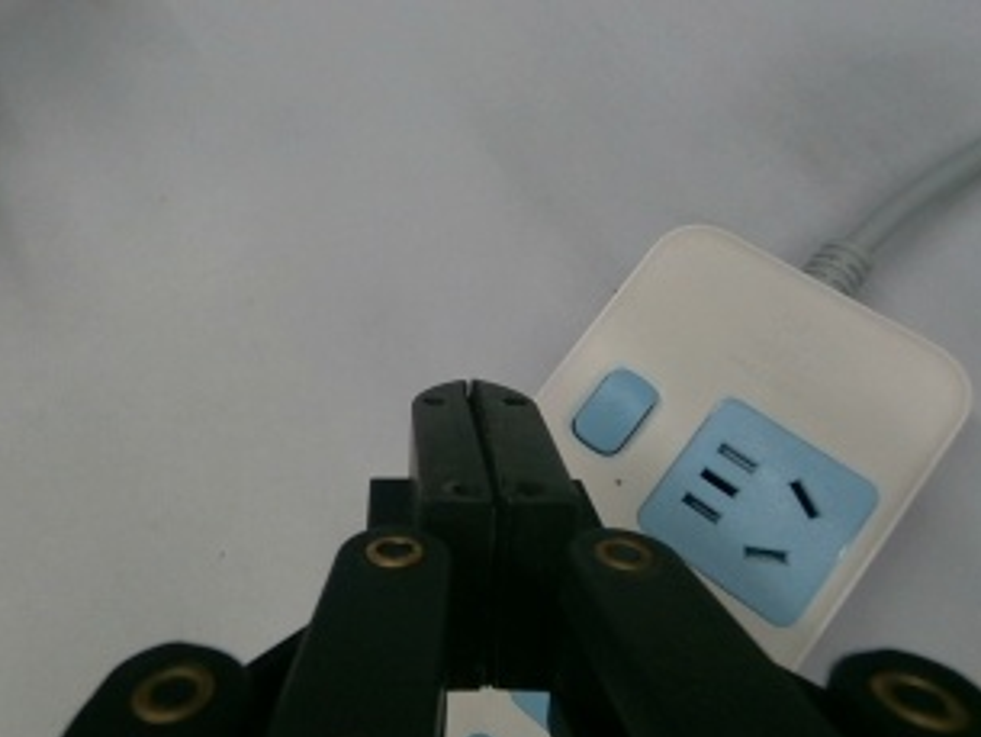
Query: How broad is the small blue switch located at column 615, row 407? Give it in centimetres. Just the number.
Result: 1.2
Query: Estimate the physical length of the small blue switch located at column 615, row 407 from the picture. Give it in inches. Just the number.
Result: 0.7
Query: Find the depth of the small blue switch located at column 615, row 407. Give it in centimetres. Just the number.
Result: 14.7
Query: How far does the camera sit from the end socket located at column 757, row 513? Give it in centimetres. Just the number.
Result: 13.6
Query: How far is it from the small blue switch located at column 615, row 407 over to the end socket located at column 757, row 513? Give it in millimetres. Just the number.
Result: 34
